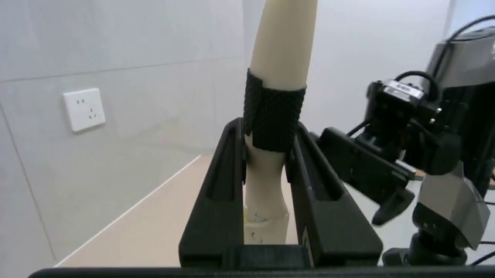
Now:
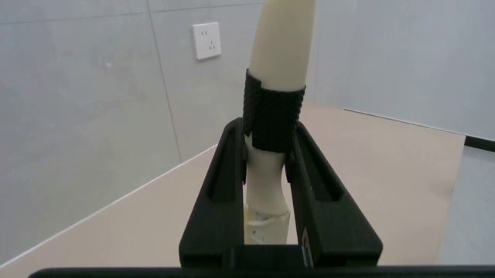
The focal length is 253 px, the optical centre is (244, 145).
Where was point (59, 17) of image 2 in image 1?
out of view
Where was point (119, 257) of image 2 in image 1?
out of view
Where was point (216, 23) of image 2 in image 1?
[97, 89]
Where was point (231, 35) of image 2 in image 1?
[117, 101]
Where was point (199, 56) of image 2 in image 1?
[74, 128]
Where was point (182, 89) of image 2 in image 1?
[53, 170]
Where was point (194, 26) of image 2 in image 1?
[66, 95]
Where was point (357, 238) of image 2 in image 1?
on the gripper
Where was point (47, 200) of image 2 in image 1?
out of view
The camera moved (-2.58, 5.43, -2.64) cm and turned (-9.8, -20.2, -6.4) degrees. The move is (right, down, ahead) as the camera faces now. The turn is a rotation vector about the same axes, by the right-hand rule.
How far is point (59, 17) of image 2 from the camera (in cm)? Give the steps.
Same point in image 1: out of view, so can't triangulate
Estimated depth: about 37.4 cm
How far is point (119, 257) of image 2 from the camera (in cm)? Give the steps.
Same point in image 1: out of view, so can't triangulate
Estimated depth: about 43.7 cm
